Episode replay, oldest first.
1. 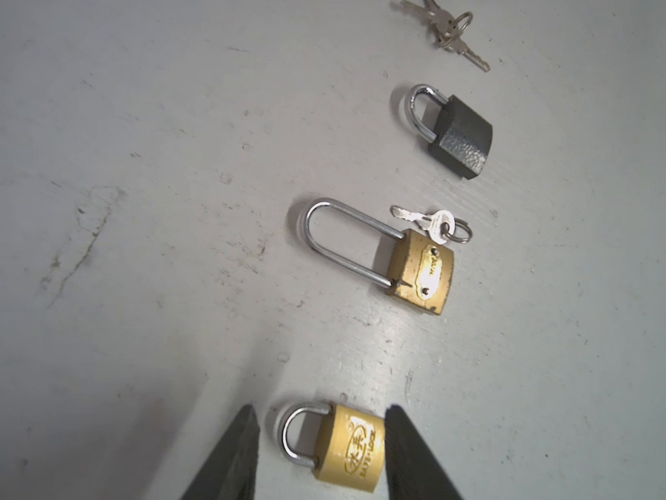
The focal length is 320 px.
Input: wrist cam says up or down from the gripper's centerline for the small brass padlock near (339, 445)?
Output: Down.
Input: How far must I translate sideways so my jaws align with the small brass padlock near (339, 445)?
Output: Right 0.8 centimeters.
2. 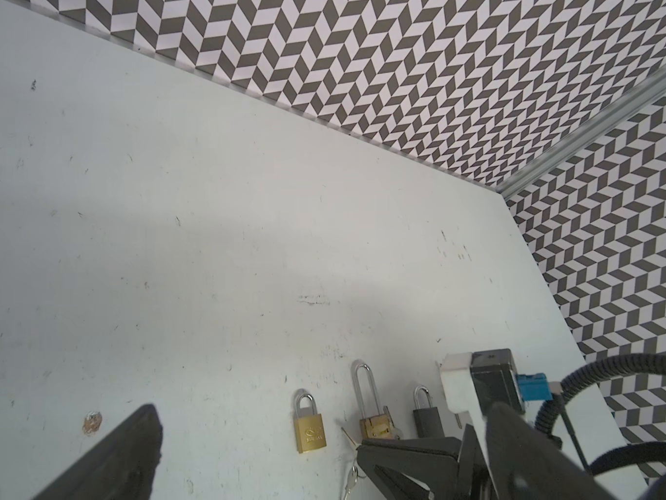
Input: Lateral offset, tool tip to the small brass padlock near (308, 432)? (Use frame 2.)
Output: Left 0.7 centimeters.
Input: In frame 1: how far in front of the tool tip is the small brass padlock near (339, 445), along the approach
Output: 1.4 centimeters.
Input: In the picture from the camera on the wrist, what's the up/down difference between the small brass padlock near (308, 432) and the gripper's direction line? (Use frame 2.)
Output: Down 17.5 centimeters.
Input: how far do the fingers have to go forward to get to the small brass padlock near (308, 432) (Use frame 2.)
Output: 11.7 centimeters.
